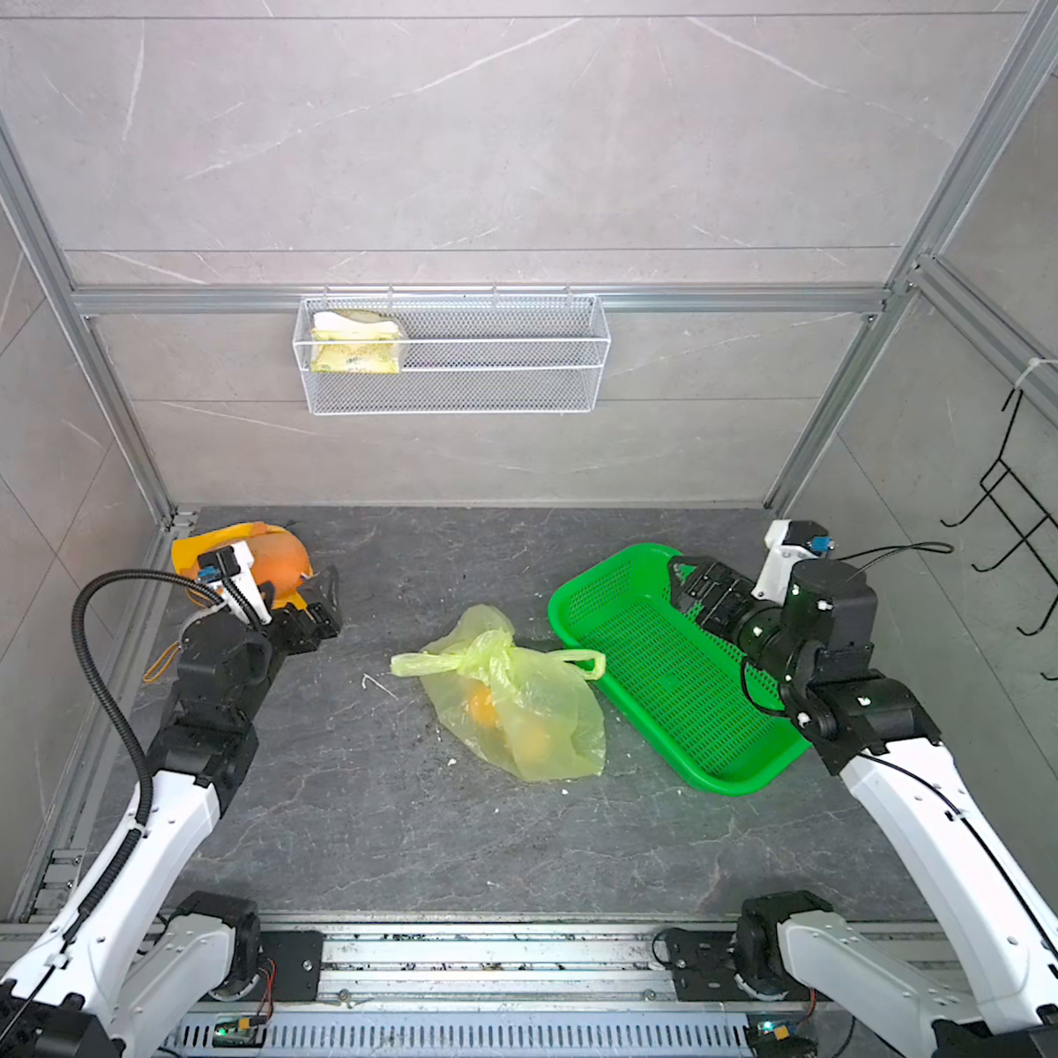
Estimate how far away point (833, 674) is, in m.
0.556
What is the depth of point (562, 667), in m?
0.831
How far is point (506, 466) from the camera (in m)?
1.201
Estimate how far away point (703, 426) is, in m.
1.130
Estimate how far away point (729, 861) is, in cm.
83.2
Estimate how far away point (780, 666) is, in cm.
59.7
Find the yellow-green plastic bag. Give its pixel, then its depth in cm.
(536, 715), 78.4 cm
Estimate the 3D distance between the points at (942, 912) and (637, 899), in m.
0.411
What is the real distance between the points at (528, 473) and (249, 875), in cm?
79.9
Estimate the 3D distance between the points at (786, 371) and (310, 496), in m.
0.867
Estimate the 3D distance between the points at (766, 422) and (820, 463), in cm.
13.7
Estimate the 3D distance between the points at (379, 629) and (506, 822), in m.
0.363
